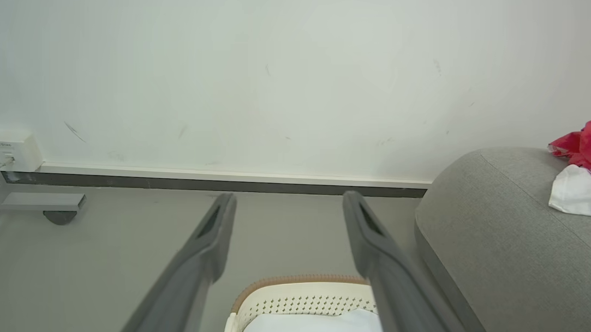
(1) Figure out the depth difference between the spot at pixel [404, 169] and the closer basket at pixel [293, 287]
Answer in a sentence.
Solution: Subtracting the depth of the basket at pixel [293, 287] from that of the spot at pixel [404, 169] gives 45.1 centimetres.
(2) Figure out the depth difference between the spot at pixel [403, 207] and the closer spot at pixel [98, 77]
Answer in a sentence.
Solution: Subtracting the depth of the spot at pixel [98, 77] from that of the spot at pixel [403, 207] gives 32.1 centimetres.
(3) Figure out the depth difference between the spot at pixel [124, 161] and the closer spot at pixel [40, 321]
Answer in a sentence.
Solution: Subtracting the depth of the spot at pixel [40, 321] from that of the spot at pixel [124, 161] gives 28.3 centimetres.
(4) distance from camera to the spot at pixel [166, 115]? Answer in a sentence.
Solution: The photo places the spot at pixel [166, 115] at a depth of 67.1 centimetres.
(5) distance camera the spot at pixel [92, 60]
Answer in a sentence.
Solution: From the lens, the spot at pixel [92, 60] is about 57.5 centimetres away.
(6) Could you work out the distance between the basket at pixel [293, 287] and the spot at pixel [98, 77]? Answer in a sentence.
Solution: The Euclidean distance from the basket at pixel [293, 287] to the spot at pixel [98, 77] measures 63.3 centimetres.
